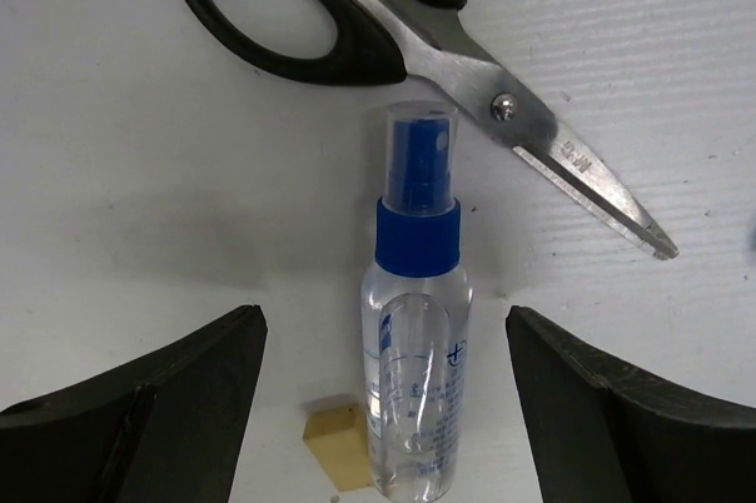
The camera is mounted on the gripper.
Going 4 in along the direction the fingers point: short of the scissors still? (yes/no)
no
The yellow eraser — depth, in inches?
7.1
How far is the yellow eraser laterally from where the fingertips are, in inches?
left by 0.8
